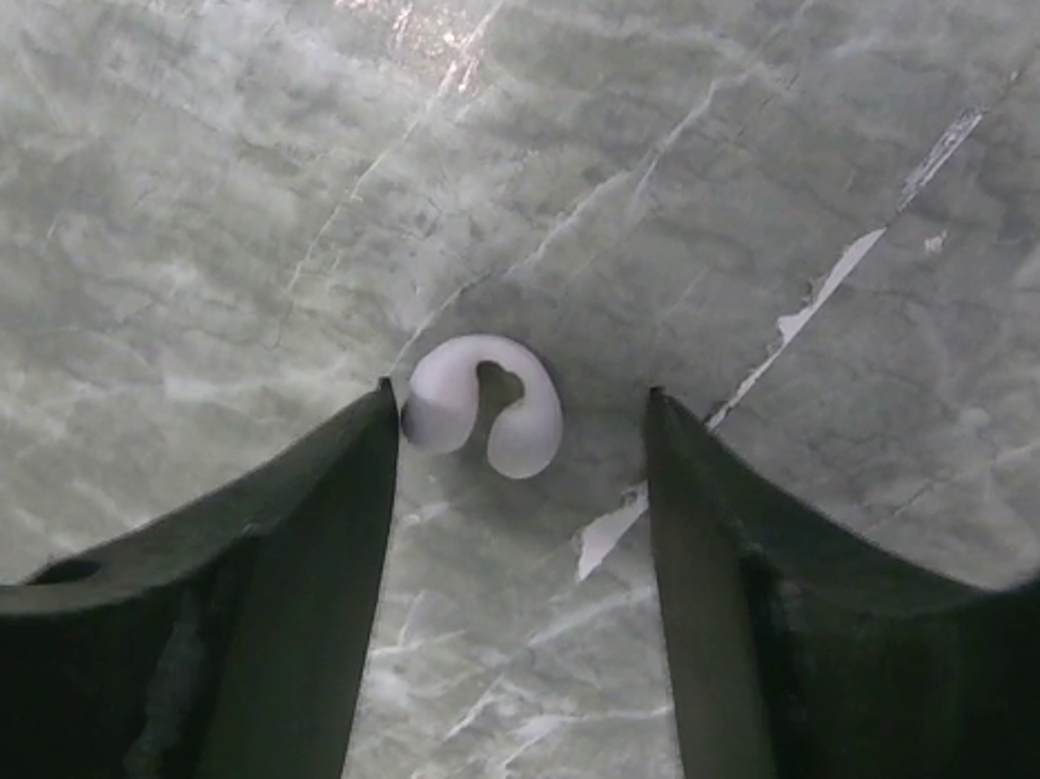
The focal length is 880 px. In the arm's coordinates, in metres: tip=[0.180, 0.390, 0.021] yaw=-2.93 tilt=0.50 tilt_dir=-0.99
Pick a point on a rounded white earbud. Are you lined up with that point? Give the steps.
Rounded white earbud: pixel (439, 410)
Going straight down, the gripper lands at: (522, 401)
Gap right in the image ≈ -0.014 m
Gap up in the image ≈ -0.001 m
Image right, in the arm's axes = (cos(yaw), sin(yaw)) = (cos(-2.93), sin(-2.93)) = (-0.978, -0.210)
Image up, in the arm's axes = (-sin(yaw), cos(yaw)) = (0.210, -0.978)
Move = gap right × image right + gap up × image up = -0.014 × (-0.978, -0.210) + (-0.001) × (0.210, -0.978) = (0.013, 0.004) m
Goal = tip + move = (0.180, 0.390) + (0.013, 0.004) = (0.193, 0.394) m
Distance to move = √(0.013² + 0.004²) = 0.014 m
Lined up (within 0.02 m)? 0.014 < 0.02, so yes
